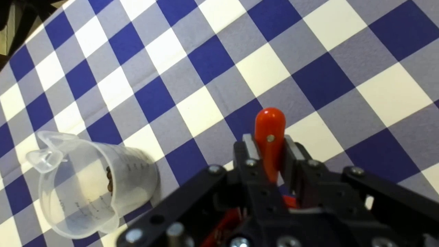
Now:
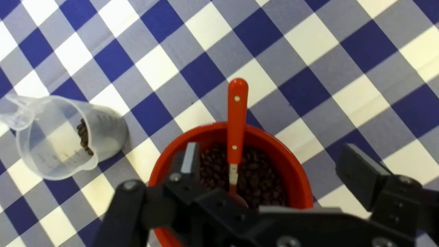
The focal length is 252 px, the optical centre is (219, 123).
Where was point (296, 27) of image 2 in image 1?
[372, 78]
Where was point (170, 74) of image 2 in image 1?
[213, 120]
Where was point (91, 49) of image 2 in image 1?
[133, 85]
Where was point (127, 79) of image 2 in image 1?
[165, 121]
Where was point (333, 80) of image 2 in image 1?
[424, 151]
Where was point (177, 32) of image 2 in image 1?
[226, 73]
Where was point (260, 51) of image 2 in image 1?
[323, 104]
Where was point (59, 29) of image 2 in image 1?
[105, 62]
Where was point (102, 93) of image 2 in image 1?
[138, 133]
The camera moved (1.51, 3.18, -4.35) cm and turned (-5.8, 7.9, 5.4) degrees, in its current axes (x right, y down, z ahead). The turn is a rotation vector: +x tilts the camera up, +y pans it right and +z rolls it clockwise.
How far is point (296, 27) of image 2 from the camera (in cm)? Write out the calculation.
Same point in image 1: (372, 78)
Lens distortion: small
Corrected for the turn = (372, 78) rotated by (5.8, -7.9, -5.4) degrees = (325, 43)
Parallax in x = 325 - 296 = 29 px
Pixels from centre = 325 - 219 = 106 px
Depth = (focal length * move right - pixels from centre * move ahead) / parallax = (252 * 1.51 - 106 * (-4.35)) / 29 = (380.52 - (-461.1)) / 29 = 841.62 / 29 = 29.0 cm
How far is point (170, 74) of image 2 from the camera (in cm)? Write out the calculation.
Same point in image 1: (213, 120)
Lens distortion: small
Corrected for the turn = (213, 120) rotated by (5.8, -7.9, -5.4) degrees = (176, 96)
Parallax in y = 96 - 74 = 22 px
Pixels from centre = 96 - 123 = -27 px
Depth = (focal length * move down - pixels from centre * move ahead) / parallax = (252 * 3.18 - (-27) * (-4.35)) / 22 = (801.36 - 117.45) / 22 = 683.91 / 22 = 31.1 cm
